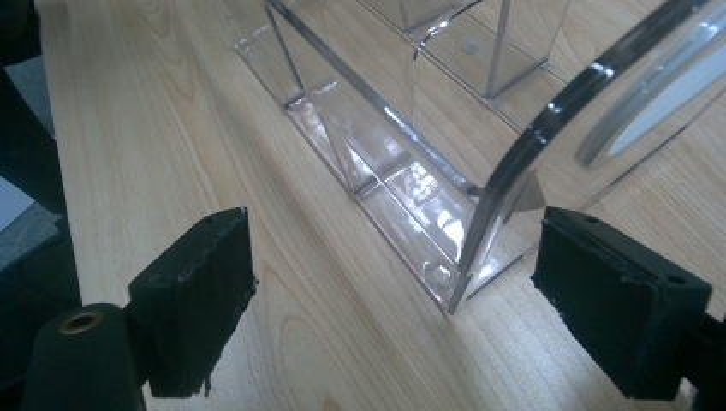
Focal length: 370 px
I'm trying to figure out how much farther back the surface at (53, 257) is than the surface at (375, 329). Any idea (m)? ~0.149 m.
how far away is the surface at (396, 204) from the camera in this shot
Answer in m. ~0.199 m.
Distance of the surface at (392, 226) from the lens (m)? ~0.194 m.
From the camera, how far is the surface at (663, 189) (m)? ~0.182 m.
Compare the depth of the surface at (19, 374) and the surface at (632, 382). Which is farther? The surface at (19, 374).
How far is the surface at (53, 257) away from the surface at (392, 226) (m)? ~0.315 m.
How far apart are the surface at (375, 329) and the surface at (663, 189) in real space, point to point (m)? ~0.157 m.
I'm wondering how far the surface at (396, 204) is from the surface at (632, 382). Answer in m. ~0.141 m.
